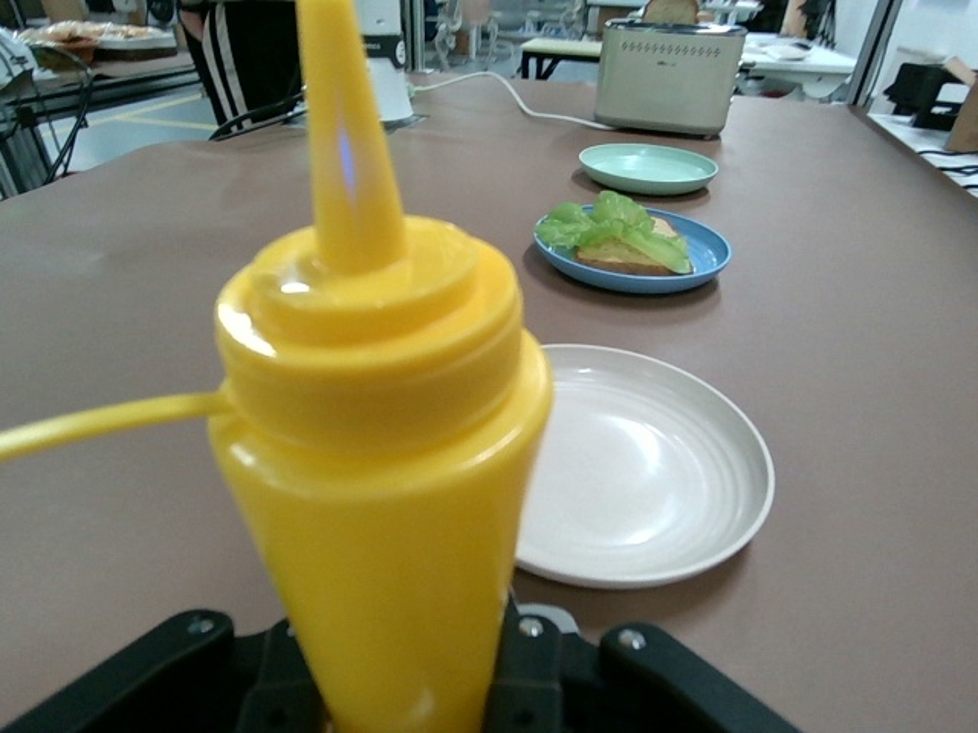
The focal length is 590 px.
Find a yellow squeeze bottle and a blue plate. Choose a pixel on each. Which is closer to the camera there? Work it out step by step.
Yellow squeeze bottle: pixel (385, 390), depth ≈ 5.9 cm
Blue plate: pixel (708, 248), depth ≈ 62.4 cm
Depths: 5.9 < 62.4
Closer to the camera: yellow squeeze bottle
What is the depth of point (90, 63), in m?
1.60
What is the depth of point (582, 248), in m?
0.57
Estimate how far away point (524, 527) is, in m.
0.31
